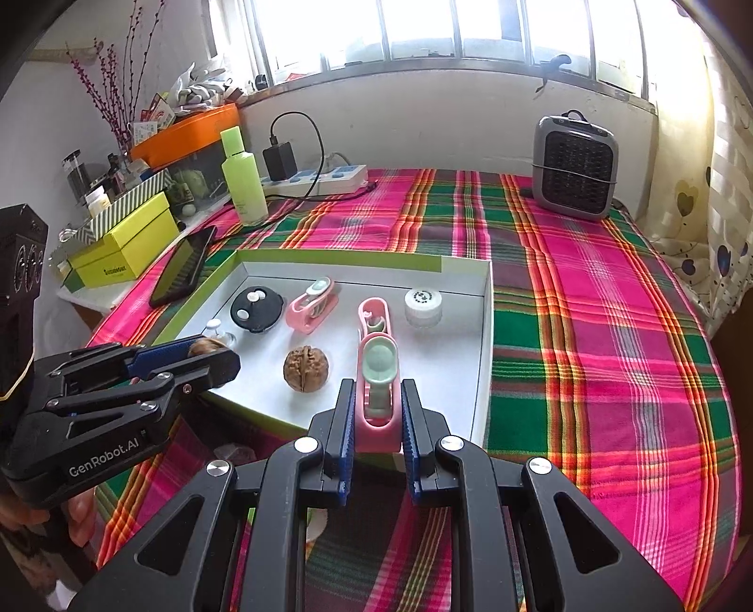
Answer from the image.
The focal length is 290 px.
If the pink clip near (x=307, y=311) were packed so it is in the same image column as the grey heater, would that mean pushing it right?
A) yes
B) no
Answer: A
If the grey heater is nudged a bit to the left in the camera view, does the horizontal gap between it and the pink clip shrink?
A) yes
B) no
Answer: A
